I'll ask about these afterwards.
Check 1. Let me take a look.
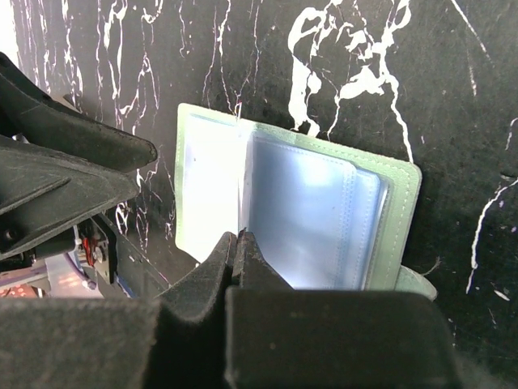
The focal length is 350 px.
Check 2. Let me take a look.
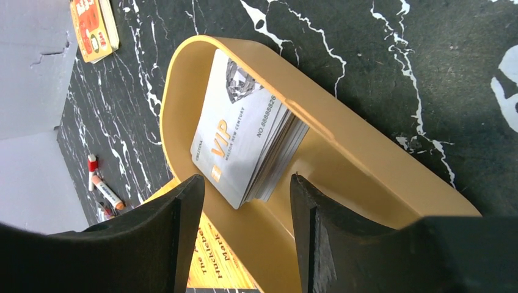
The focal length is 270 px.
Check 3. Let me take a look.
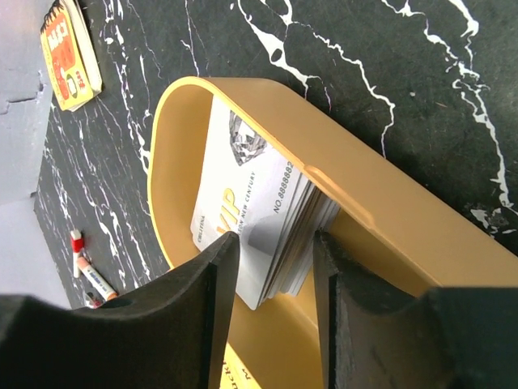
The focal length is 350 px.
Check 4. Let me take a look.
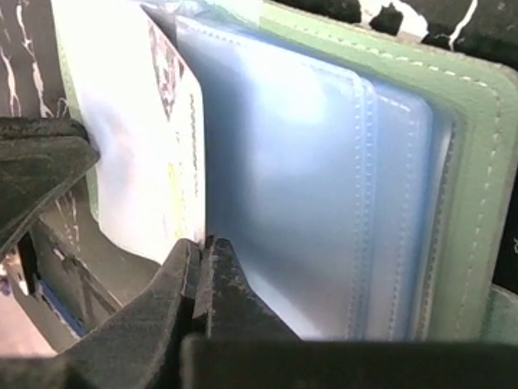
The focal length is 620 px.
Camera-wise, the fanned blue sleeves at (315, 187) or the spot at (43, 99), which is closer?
fanned blue sleeves at (315, 187)
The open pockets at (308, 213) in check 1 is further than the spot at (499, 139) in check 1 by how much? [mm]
54
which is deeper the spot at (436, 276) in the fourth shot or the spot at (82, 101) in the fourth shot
spot at (82, 101) in the fourth shot
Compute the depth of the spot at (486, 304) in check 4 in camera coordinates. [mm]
113
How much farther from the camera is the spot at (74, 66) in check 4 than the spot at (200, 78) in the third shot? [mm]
72
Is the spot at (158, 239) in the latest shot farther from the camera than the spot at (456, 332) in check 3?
Yes
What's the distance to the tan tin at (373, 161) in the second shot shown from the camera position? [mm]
94
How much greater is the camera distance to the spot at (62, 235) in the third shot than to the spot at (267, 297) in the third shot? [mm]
438
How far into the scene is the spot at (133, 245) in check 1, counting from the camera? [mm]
341
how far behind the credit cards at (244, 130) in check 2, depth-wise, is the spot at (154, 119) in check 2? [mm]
134
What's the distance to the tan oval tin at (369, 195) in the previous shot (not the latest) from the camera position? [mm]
93
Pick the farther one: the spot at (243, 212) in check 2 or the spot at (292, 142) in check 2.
spot at (243, 212) in check 2
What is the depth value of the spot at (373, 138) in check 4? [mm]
112
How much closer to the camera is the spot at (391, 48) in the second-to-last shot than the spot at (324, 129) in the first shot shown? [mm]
43
